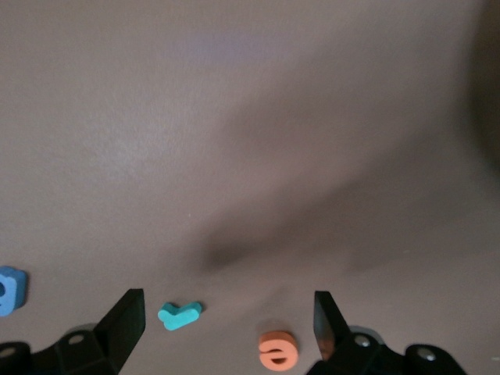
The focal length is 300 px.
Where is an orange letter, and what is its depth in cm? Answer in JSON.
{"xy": [276, 345], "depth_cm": 19.5}
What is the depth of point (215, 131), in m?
0.17
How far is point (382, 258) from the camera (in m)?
0.18
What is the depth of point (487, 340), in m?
0.19
